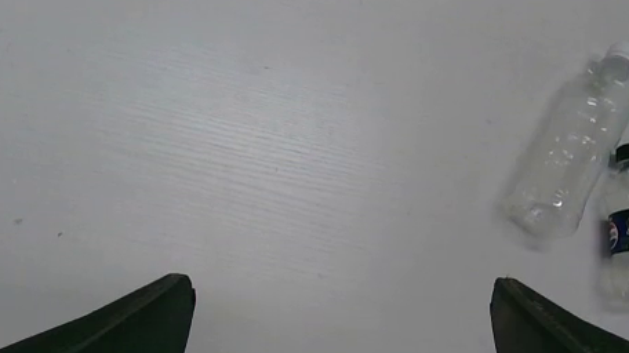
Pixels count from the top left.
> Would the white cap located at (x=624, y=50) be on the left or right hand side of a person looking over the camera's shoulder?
right
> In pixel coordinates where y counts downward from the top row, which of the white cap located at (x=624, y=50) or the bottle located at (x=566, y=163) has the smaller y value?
the white cap
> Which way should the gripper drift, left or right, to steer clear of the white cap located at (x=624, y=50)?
left
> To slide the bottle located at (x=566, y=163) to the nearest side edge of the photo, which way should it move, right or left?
right
